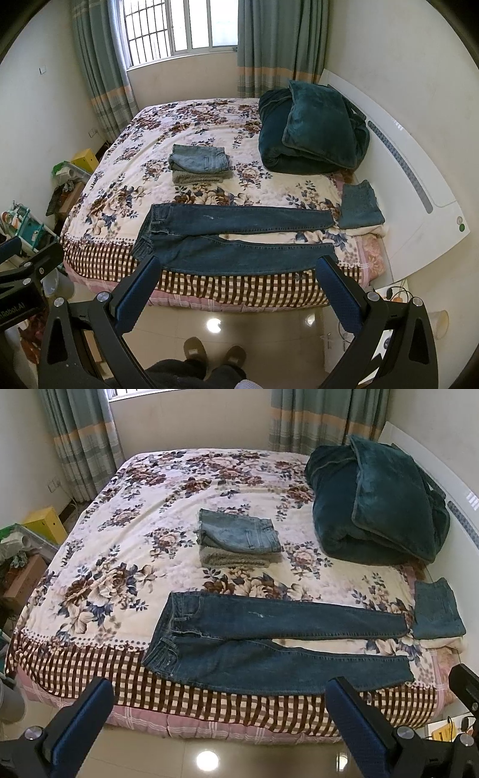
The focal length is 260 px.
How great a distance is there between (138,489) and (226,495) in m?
0.54

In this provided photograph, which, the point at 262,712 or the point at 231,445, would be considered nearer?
the point at 262,712

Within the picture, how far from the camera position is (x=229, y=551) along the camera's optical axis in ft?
2.94

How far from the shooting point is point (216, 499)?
1237 mm

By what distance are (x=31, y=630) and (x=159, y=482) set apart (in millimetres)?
1066

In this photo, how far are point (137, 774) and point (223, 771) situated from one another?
397mm

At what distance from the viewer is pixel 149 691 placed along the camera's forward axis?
0.64 metres

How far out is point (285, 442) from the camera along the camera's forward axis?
172.1cm

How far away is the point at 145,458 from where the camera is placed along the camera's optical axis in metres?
1.62

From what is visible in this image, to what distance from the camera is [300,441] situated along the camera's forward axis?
172.1 cm

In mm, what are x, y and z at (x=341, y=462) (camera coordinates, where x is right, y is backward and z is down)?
(496, -1049, -585)

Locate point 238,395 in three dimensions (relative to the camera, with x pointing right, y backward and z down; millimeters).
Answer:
(23, -1548, -1438)

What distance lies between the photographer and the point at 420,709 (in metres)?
0.65

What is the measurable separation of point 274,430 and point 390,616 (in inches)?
61.74

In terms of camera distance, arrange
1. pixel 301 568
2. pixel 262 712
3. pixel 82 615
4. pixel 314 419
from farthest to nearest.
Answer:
pixel 314 419
pixel 301 568
pixel 82 615
pixel 262 712

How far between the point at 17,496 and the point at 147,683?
1993 mm

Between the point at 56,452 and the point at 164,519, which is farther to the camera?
the point at 56,452

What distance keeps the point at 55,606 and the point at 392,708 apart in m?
1.31

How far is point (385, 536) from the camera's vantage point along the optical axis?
0.85m

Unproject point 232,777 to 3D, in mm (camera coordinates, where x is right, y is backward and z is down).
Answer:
(-13, -861, 838)

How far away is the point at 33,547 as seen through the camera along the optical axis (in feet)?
4.37

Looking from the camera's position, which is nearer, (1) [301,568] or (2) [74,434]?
(1) [301,568]

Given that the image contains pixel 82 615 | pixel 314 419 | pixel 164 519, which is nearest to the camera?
pixel 82 615
